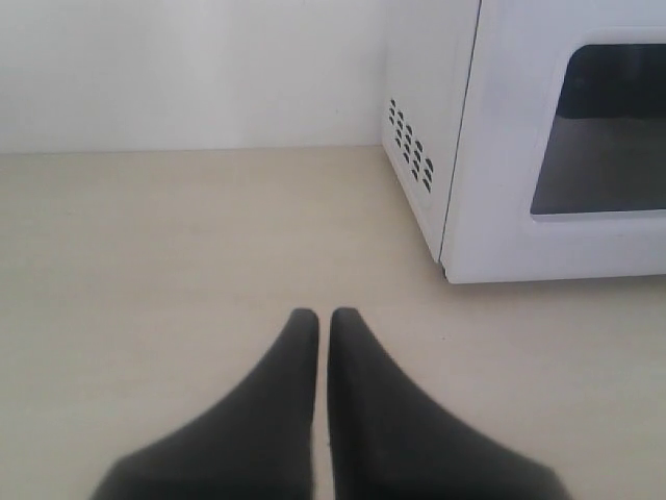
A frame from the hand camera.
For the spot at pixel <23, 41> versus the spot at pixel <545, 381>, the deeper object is the spot at pixel <23, 41>.
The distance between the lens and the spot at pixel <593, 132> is 0.341m.
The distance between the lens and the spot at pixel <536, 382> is 0.324m.
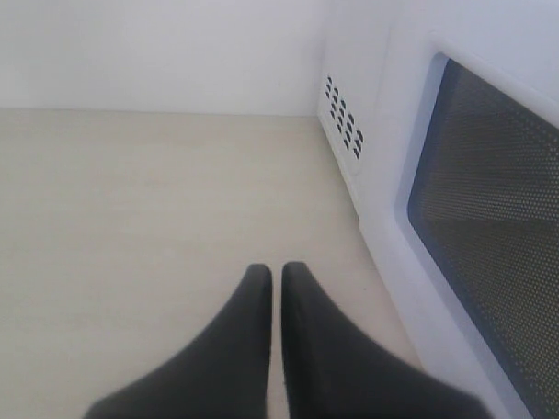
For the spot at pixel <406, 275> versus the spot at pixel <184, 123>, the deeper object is the spot at pixel <184, 123>.
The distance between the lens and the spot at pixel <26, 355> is 0.288m.
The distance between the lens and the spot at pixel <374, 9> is 0.390m.
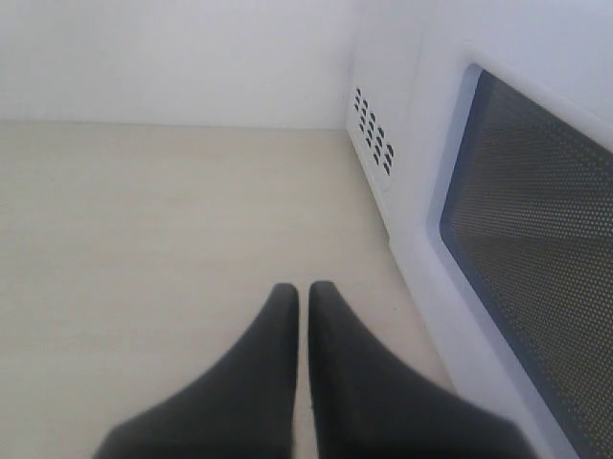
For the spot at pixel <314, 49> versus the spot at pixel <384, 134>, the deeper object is the spot at pixel <314, 49>.
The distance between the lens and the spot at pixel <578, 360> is 0.205m.
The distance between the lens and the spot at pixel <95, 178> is 0.485m.
